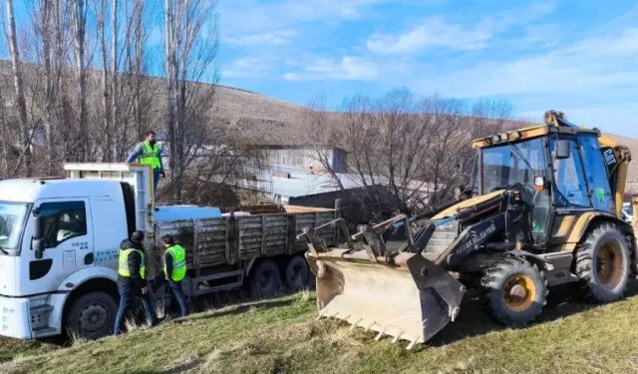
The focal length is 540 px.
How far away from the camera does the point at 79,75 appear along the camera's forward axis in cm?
1428

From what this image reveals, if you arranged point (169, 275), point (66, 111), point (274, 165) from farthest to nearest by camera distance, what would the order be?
point (274, 165), point (66, 111), point (169, 275)

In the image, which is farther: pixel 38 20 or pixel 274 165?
pixel 274 165

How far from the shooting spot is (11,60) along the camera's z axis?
12.7 m

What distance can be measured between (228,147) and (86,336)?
38.6ft

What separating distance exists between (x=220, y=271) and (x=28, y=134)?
5.85 m

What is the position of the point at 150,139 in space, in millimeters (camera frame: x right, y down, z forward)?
(-3009, -852, 9562)

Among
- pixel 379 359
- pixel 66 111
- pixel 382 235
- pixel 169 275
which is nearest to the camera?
pixel 379 359

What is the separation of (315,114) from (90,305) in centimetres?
1390

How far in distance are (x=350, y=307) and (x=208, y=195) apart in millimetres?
11759

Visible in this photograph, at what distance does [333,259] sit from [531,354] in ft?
7.91

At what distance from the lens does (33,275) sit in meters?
7.02

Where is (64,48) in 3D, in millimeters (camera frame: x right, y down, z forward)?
(-6566, -3572, 13844)

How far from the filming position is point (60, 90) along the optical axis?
43.6ft

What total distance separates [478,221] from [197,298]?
5231 mm

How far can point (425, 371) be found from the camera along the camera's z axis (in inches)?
196

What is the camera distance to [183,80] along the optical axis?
708 inches

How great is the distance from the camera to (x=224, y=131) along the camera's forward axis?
19781mm

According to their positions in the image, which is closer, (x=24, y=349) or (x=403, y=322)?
(x=403, y=322)

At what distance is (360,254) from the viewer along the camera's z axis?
6.07 m

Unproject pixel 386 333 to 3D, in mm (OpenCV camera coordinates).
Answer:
(726, 1582, 5797)

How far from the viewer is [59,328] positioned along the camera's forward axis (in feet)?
23.5

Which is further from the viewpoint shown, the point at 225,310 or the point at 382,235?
the point at 225,310
